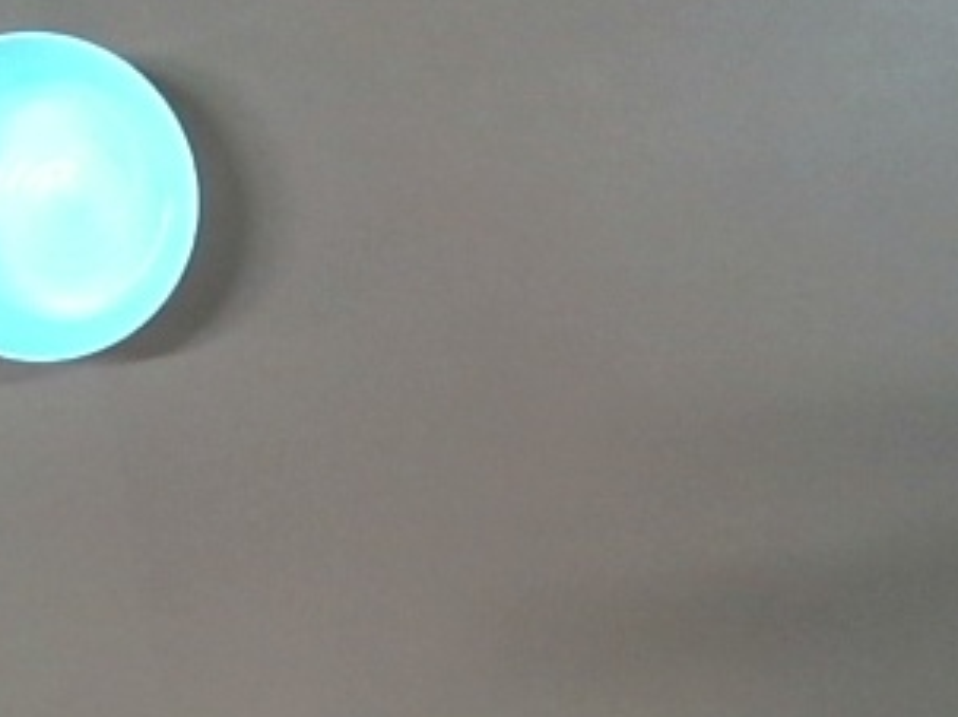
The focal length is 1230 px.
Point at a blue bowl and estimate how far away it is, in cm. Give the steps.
Location: (36, 163)
Edges: (36, 33), (36, 360)
Size in pixels = 360 - 33 = 327 px
Physical size ≈ 12.2 cm
Distance = focal length * physical size / size in pixels = 1230 * 12.2 / 327 = 45.9 cm
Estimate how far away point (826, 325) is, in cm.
49.4
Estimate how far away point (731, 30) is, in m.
0.477
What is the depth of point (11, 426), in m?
0.510
